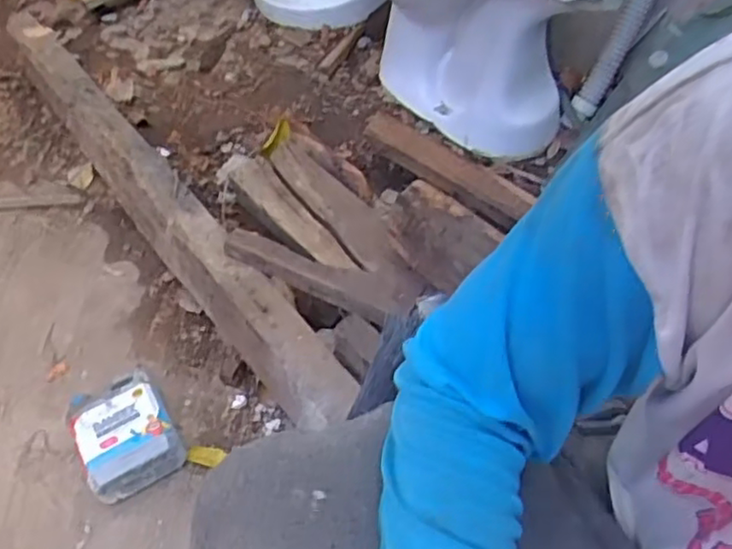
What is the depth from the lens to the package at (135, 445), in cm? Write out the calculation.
Edges: (85, 398), (138, 493)
True span across the line of sight ~ 15.5 cm
Span in pixels = sqrt((138 - 85)**2 + (493 - 398)**2) = 109 px
Focal length ~ 680 px
Depth = focal length * true span / span in pixels = 680 * 15.5 / 109 = 96.7 cm
